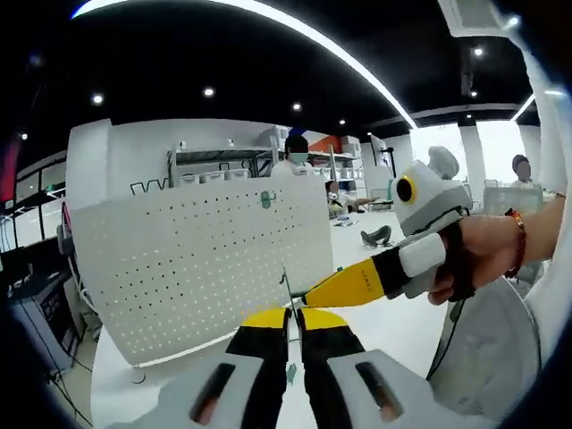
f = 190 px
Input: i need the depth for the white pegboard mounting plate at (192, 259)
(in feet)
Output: 1.2 feet
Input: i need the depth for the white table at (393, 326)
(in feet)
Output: 1.1 feet
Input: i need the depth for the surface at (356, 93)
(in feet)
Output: 9.9 feet
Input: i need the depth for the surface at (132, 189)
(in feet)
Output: 6.2 feet
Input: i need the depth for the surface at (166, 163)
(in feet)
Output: 7.3 feet
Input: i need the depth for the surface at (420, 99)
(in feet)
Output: 9.4 feet
